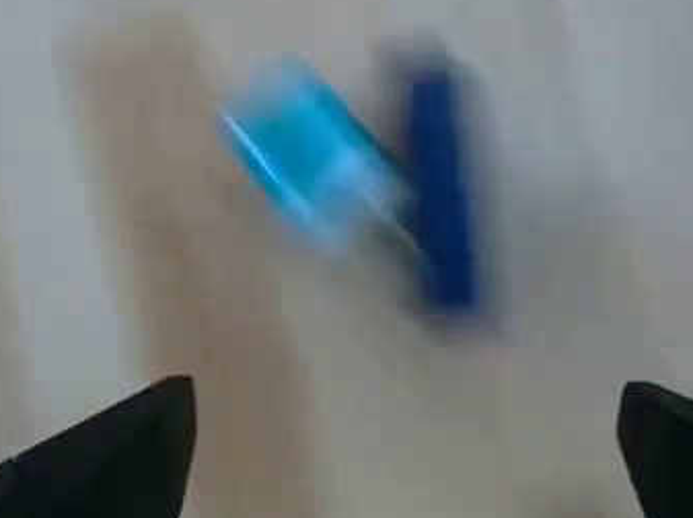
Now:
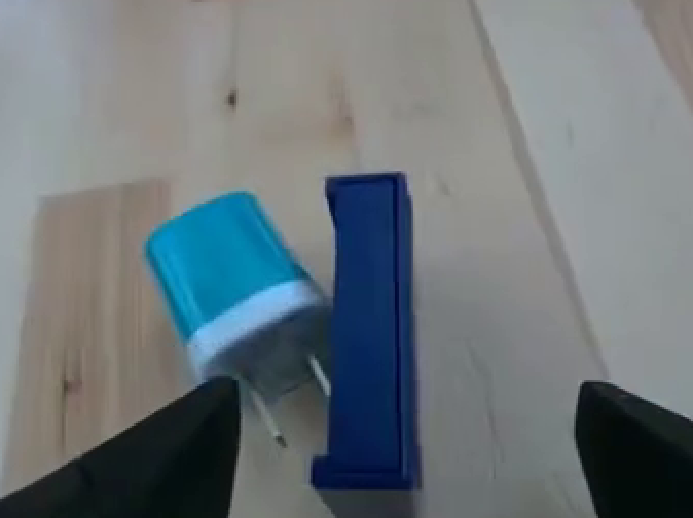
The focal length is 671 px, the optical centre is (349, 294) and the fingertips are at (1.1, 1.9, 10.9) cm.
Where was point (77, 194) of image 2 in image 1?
[105, 41]
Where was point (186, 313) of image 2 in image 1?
[277, 182]
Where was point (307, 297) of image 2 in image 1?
[378, 163]
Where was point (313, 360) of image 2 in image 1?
[391, 216]
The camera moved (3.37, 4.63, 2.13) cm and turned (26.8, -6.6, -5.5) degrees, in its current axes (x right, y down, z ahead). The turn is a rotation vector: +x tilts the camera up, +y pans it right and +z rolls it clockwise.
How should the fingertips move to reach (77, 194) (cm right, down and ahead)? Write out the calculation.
Same point in image 1: (105, 41)
Lens distortion: small
Corrected for the turn = (105, 41) rotated by (-26.8, 6.6, 5.5) degrees = (211, 352)
Shift in y = 352 - 194 = 158 px
Pixels from centre = 352 - 294 = 58 px
Depth = (focal length · move down - pixels from centre · move ahead) / shift = (671 · 4.63 - 58 · 2.13) / 158 = (3106.73 - 123.54) / 158 = 2983.19 / 158 = 18.9 cm
Right of the camera = (x - centre x) · depth / focal length = (77 - 349) · 18.9 / 671 = -7.7 cm
Down from the camera = (y - centre y) · depth / focal length = (194 - 294) · 18.9 / 671 = -2.8 cm
From the fingertips = (right, down, depth) - fingertips = (-7.7, -2.8, 18.9) - (1.1, 1.9, 10.9) = (-8.8, -4.7, 8.0) cm
Between the fingers? no
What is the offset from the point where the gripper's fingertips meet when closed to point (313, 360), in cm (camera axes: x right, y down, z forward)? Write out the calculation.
Same point in image 1: (391, 216)
Lens distortion: small
Corrected for the turn = (391, 216) rotated by (-26.8, 6.6, 5.5) degrees = (468, 551)
Shift in y = 551 - 360 = 191 px
Pixels from centre = 551 - 294 = 257 px
Depth = (focal length · move down - pixels from centre · move ahead) / shift = (671 · 4.63 - 257 · 2.13) / 191 = (3106.73 - 547.41) / 191 = 2559.32 / 191 = 13.4 cm
Right of the camera = (x - centre x) · depth / focal length = (313 - 349) · 13.4 / 671 = -0.7 cm
Down from the camera = (y - centre y) · depth / focal length = (360 - 294) · 13.4 / 671 = 1.3 cm
From the fingertips = (right, down, depth) - fingertips = (-0.7, 1.3, 13.4) - (1.1, 1.9, 10.9) = (-1.8, -0.6, 2.5) cm
Between the fingers? no
